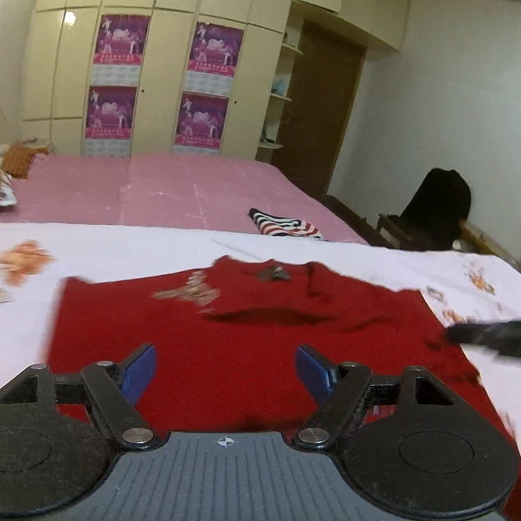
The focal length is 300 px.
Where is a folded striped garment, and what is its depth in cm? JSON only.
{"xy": [286, 226], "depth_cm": 105.6}
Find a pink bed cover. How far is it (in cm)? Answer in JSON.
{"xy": [166, 188], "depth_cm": 118.0}
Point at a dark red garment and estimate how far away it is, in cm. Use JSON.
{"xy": [226, 320], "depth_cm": 26.6}
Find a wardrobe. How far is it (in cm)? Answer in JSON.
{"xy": [162, 76], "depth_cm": 190.7}
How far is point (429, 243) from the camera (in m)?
1.951
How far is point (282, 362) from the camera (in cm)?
23.6
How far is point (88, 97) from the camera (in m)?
1.846
